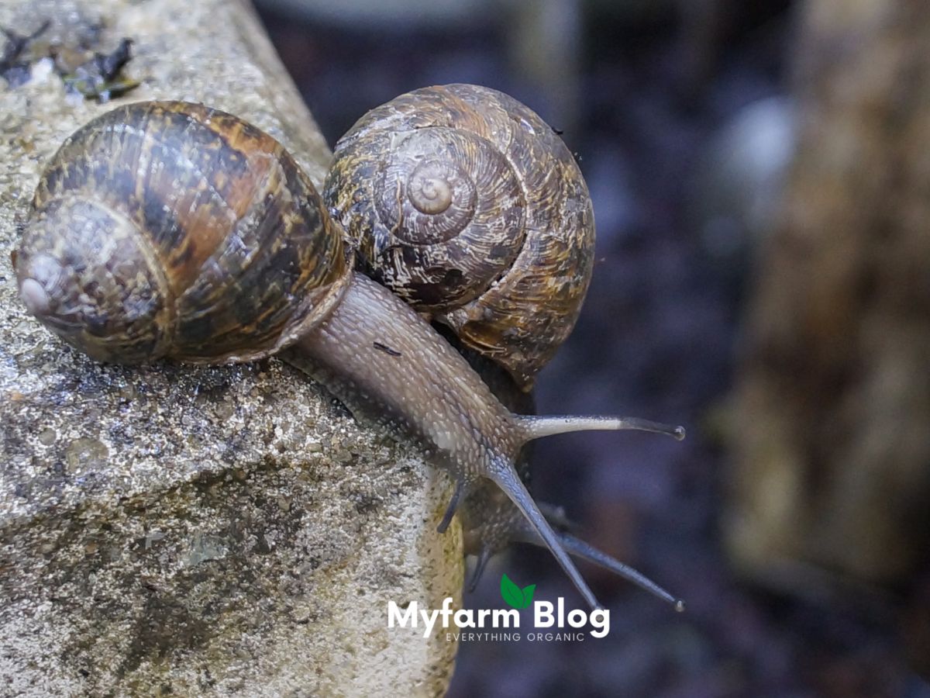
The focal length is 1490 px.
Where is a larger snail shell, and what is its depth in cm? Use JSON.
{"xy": [191, 241], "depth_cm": 14.5}
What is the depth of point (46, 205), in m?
0.146
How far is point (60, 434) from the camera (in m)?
0.149
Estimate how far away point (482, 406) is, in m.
0.162
